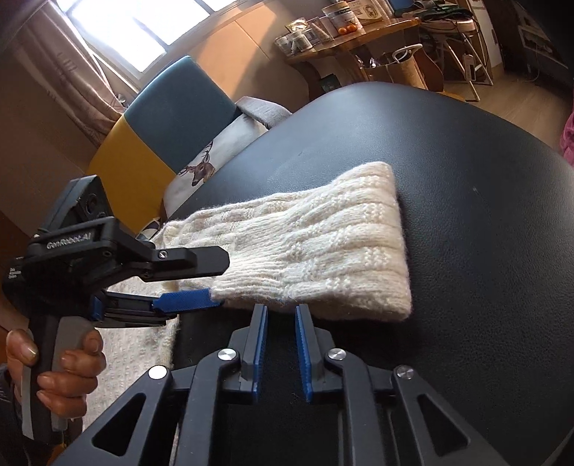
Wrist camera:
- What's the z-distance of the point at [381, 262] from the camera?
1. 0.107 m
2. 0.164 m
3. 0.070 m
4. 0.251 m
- 1. 0.107 m
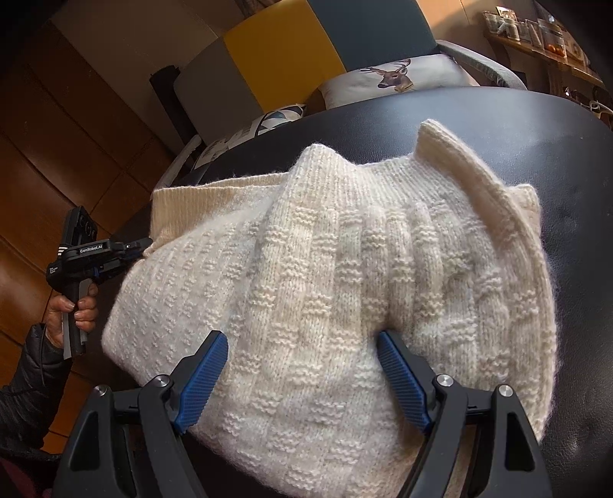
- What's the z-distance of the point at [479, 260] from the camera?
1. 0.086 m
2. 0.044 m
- 1. 0.086 m
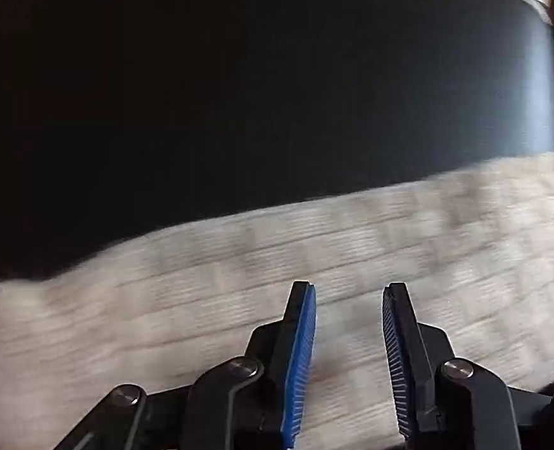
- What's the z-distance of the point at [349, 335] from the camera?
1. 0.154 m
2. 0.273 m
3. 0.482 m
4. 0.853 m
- 1. 0.154 m
